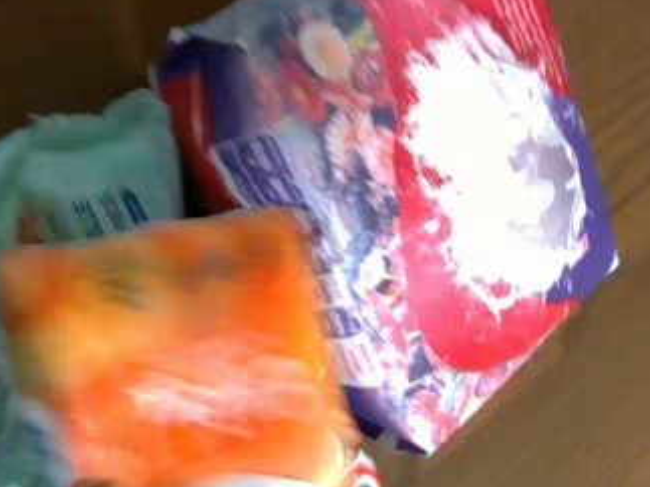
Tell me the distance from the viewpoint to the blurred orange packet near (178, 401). 12.4 cm
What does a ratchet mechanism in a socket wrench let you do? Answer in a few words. Turn a fastener without repositioning the wrench
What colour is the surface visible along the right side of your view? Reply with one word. Brown
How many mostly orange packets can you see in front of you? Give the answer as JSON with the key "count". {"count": 1}
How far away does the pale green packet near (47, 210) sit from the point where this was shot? 14.3 cm
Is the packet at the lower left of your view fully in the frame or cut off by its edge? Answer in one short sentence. It is partly cut off by the edge of the frame.
